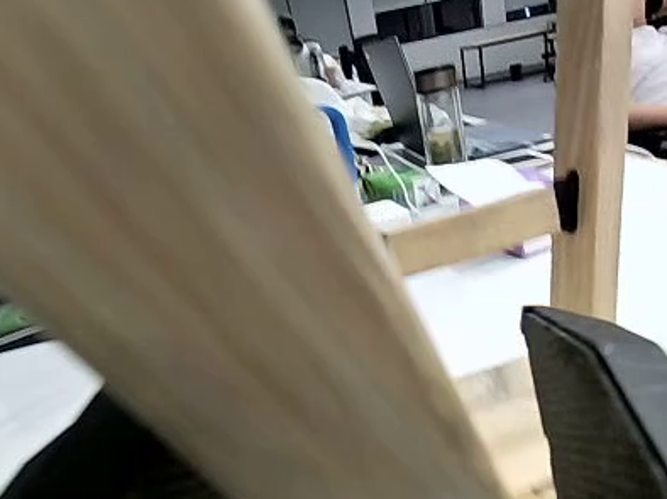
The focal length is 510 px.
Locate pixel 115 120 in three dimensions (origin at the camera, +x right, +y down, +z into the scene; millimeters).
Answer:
(-19, -11, 50)

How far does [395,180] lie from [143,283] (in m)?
0.686

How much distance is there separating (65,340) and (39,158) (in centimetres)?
2.0

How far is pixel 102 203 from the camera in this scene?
0.171ft

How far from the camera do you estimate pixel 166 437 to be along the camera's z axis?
0.205 feet

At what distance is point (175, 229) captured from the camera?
0.054 meters

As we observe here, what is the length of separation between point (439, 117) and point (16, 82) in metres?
0.742

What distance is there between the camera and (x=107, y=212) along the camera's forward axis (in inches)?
2.06

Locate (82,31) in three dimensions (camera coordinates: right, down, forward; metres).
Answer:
(-0.021, -0.018, 0.047)

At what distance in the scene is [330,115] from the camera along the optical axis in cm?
54.2

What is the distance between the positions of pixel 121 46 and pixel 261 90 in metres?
0.012

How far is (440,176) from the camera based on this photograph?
550 millimetres

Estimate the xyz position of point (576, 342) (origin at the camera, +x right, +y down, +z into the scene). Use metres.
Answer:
(0.034, 0.013, 0.067)

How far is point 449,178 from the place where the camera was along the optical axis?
54.3cm

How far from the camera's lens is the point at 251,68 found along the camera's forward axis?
4.9cm

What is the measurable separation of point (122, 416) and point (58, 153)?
0.106 feet

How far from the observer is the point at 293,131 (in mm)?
51
